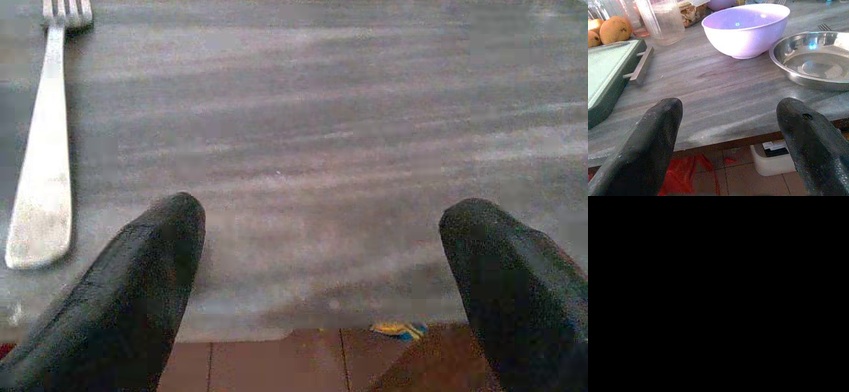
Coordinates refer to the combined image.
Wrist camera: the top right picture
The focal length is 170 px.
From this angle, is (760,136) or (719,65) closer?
(760,136)

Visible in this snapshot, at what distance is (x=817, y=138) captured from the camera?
0.063m

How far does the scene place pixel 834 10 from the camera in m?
0.393

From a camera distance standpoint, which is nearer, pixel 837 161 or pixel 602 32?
pixel 837 161

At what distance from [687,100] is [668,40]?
23.0cm

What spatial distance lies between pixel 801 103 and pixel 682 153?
5.38 inches

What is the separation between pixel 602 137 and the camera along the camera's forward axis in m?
0.189

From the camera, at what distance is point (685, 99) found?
21.5cm

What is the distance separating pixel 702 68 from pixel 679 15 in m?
0.192

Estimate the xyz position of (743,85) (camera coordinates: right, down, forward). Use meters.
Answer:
(0.033, -0.015, 0.218)

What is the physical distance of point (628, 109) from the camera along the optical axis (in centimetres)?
21.9

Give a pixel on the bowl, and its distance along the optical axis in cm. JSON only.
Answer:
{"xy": [747, 29], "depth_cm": 20.6}

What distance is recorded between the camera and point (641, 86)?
259 millimetres

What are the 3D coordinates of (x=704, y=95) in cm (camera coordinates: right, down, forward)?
(-1.8, -0.2, 21.6)

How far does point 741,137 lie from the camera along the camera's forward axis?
171mm

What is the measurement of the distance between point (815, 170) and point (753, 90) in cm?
14.8

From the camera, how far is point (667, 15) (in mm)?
361
